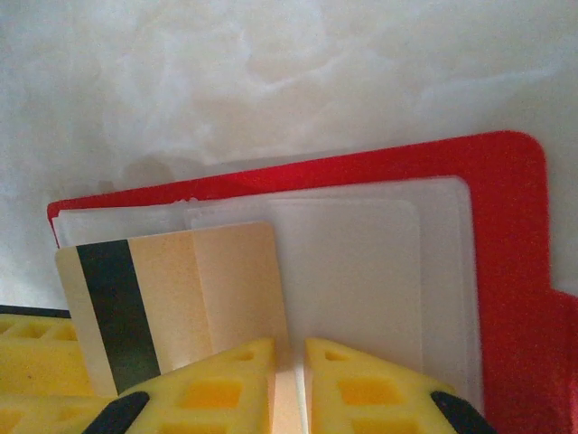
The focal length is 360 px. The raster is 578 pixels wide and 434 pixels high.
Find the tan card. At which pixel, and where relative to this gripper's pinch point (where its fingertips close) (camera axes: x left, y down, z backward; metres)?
[163,289], offset (0.034, -0.017, 0.000)

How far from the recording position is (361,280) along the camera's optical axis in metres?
0.081

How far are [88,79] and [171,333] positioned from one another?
0.278 ft

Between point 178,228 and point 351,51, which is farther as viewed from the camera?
point 178,228

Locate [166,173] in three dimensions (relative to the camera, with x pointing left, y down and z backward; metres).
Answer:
(0.037, -0.014, -0.107)

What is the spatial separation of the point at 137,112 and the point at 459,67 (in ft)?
0.288

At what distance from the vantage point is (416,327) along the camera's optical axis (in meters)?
0.078

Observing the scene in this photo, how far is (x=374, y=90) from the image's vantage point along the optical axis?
0.233 ft

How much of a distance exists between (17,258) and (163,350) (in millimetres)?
129

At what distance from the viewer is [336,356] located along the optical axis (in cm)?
8.0

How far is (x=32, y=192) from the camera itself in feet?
0.496

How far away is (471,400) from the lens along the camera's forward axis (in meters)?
0.074

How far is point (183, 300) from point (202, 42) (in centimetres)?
6.6

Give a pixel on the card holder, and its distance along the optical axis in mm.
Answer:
(506, 227), 65 mm

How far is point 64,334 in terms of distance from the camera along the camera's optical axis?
0.112 m

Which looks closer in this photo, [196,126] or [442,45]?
[442,45]

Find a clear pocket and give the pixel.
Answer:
(361, 271)

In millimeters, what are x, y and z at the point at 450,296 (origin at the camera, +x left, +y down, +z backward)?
(-33, 15, -73)

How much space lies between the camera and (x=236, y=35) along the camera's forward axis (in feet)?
0.272

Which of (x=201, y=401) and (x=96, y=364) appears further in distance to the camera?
(x=96, y=364)
